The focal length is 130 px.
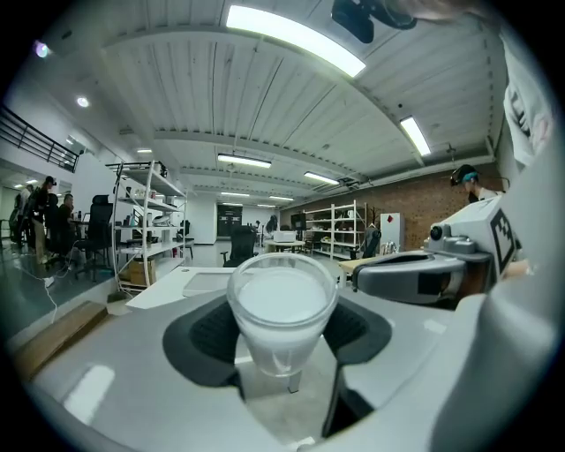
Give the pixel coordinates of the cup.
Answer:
(282, 305)

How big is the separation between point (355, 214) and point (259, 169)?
2.529 m

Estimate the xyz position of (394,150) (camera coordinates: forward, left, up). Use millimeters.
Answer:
(1785, -2029, 1334)

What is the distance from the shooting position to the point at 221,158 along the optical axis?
6.496ft

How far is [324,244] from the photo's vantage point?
401.8 cm

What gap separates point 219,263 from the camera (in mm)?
2844

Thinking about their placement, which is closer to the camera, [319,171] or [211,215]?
[319,171]

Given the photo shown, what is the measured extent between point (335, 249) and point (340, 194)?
5.587ft

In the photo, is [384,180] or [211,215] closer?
[384,180]

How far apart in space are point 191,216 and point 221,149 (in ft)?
11.677

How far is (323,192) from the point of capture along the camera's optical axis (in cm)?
397.2

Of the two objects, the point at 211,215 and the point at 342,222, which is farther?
the point at 211,215

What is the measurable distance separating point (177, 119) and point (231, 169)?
1330 mm

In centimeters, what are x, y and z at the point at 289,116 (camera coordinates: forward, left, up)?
(145.0, -9.9, 139.7)

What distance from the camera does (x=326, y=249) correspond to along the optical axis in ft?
13.053

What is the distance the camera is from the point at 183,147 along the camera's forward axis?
195.4 cm

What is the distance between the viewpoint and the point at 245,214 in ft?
16.143

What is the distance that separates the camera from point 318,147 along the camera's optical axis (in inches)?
83.32
